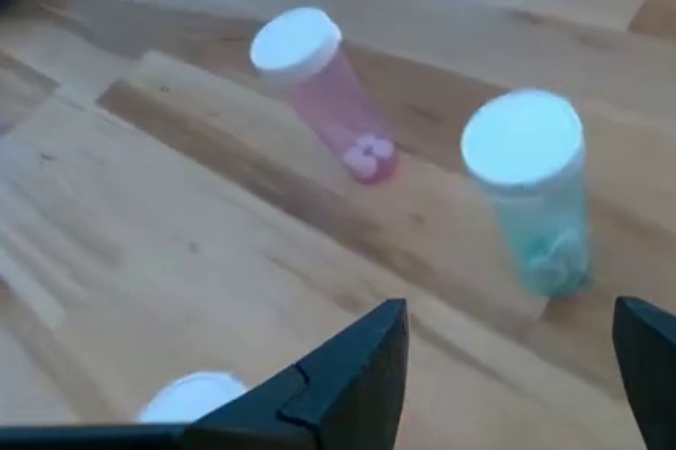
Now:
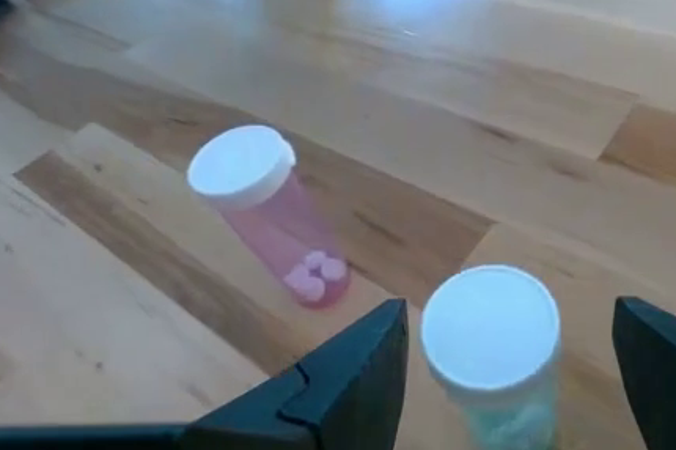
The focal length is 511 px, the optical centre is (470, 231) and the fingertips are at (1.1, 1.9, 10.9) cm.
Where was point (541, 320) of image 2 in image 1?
[565, 128]
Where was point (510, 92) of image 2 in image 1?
out of view
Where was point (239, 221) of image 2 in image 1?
[297, 96]
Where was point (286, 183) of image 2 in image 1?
[336, 56]
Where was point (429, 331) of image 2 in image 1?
[469, 145]
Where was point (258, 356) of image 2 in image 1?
[324, 227]
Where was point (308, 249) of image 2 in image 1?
[360, 130]
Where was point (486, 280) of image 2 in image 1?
[518, 102]
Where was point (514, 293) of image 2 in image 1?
[543, 110]
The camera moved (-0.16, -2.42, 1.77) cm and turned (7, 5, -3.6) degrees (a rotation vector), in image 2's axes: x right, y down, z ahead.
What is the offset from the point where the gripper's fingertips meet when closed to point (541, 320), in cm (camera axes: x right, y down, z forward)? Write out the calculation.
Same point in image 1: (565, 128)
Lens distortion: small
With the camera's turn undone = (565, 128) rotated by (-7, -5, 3.6) degrees = (522, 197)
Shift in y = 197 - 320 = -123 px
Pixels from centre = 197 - 231 = -34 px
Depth = (focal length · move down - pixels from centre · move ahead) / shift = (511 · (-2.42) - (-34) · 1.77) / (-123) = (-1236.62 - (-60.18)) / (-123) = -1176.44 / (-123) = 9.6 cm
Right of the camera = (x - centre x) · depth / focal length = (541 - 470) · 9.6 / 511 = 1.3 cm
Down from the camera = (y - centre y) · depth / focal length = (320 - 231) · 9.6 / 511 = 1.7 cm
From the fingertips = (right, down, depth) - fingertips = (1.3, 1.7, 9.6) - (1.1, 1.9, 10.9) = (0.2, -0.2, -1.3) cm
Is that point where the fingertips would close? yes
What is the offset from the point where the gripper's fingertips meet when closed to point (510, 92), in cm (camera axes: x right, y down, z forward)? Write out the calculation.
Same point in image 1: out of view, so can't triangulate
Depth by eye ≈ 23.5 cm
Right of the camera = (x - centre x) · depth / focal length = (510 - 470) · 23.5 / 511 = 1.8 cm
Down from the camera = (y - centre y) · depth / focal length = (92 - 231) · 23.5 / 511 = -6.4 cm
From the fingertips = (right, down, depth) - fingertips = (1.8, -6.4, 23.5) - (1.1, 1.9, 10.9) = (0.7, -8.3, 12.6) cm
Is that point where the fingertips would close? no
